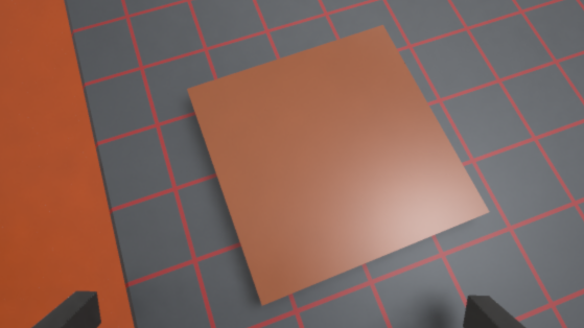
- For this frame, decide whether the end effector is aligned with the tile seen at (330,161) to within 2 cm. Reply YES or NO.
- NO
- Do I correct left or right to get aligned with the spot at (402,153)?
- That's right.
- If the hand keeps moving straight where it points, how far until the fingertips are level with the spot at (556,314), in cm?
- Around 0.9 cm forward.
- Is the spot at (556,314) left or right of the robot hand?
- Right.
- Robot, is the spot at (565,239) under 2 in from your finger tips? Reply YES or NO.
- NO
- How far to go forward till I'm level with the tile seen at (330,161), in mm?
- 28 mm or so.
